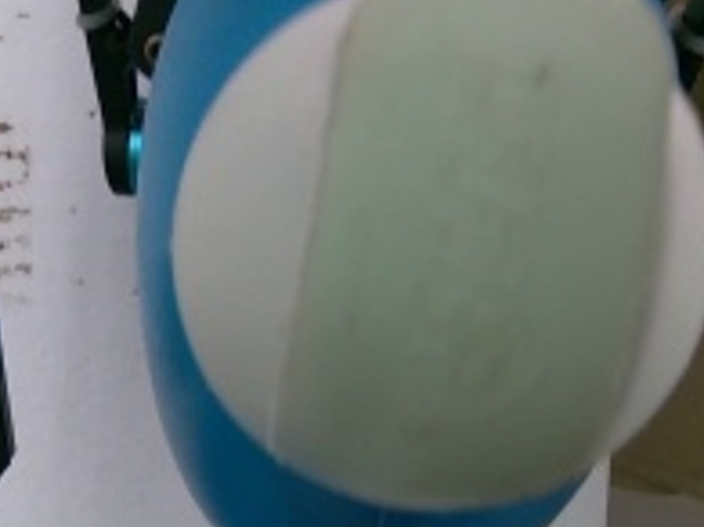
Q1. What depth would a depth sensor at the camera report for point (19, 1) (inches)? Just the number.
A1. 11.4

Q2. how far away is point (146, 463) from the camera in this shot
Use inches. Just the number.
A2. 11.8

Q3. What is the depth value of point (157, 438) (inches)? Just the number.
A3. 11.8

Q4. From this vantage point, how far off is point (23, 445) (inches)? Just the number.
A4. 11.8

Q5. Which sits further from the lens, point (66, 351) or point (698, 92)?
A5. point (698, 92)

